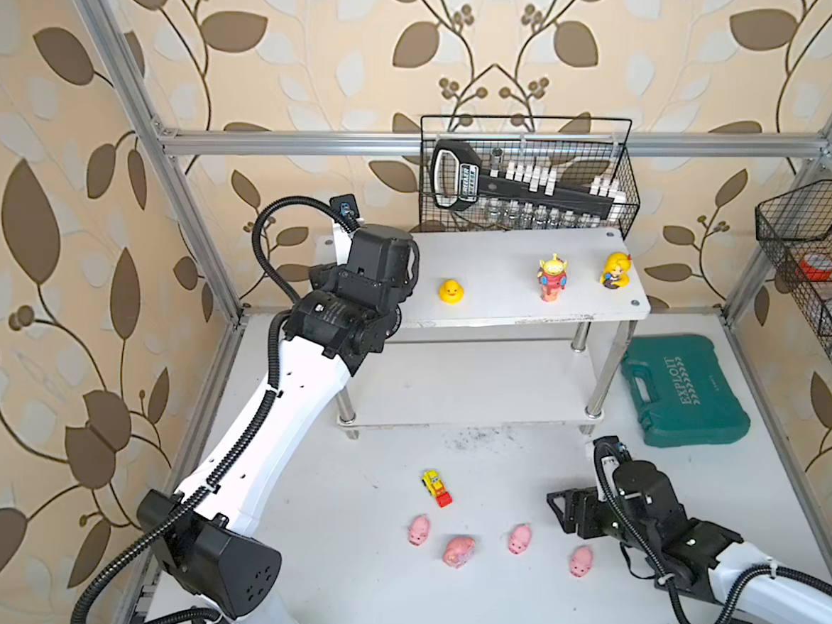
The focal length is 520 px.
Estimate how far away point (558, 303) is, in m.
0.757
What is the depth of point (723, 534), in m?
0.616
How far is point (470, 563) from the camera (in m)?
0.854
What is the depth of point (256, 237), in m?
0.615
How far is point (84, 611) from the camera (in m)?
0.387
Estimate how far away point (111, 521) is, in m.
0.842
